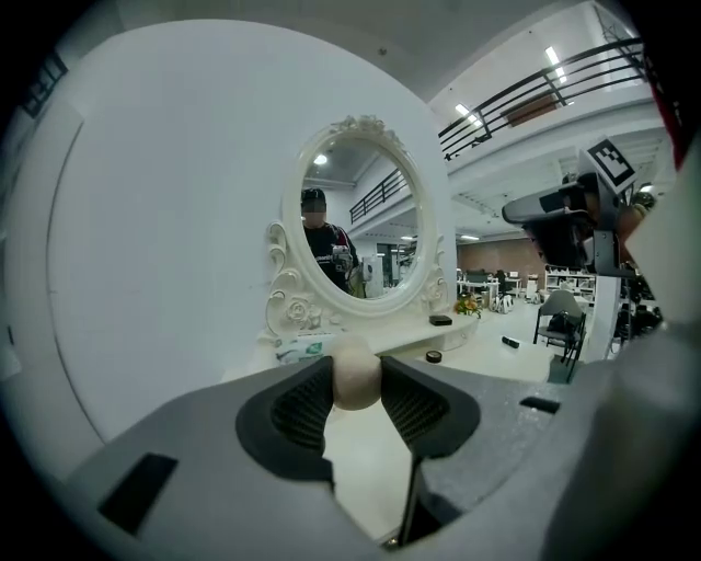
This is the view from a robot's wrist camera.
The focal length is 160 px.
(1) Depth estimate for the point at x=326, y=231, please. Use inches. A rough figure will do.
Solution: 19
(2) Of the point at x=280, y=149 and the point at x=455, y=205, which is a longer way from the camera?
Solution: point at x=455, y=205
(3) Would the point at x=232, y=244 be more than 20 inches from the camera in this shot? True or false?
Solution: false
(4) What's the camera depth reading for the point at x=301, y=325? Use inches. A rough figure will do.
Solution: 17
